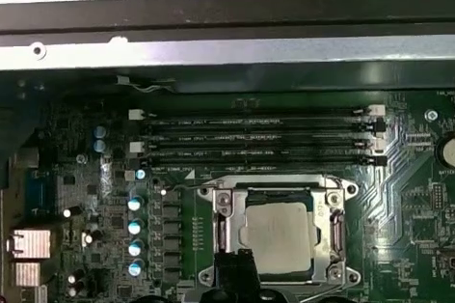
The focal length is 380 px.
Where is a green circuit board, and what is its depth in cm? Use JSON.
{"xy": [420, 211], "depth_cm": 24.1}
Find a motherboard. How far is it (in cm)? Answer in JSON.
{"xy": [362, 197], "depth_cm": 24.3}
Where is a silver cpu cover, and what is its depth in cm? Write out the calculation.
Position in the image: (287, 217)
Edges: (214, 234), (344, 234)
Size in the image = 344 - 214 = 130 px
True size ≈ 8.1 cm
Distance from the camera = focal length * true size / size in the image = 380 * 8.1 / 130 = 23.7 cm
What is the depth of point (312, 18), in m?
0.10
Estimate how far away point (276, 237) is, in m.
0.24
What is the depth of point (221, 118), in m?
0.25
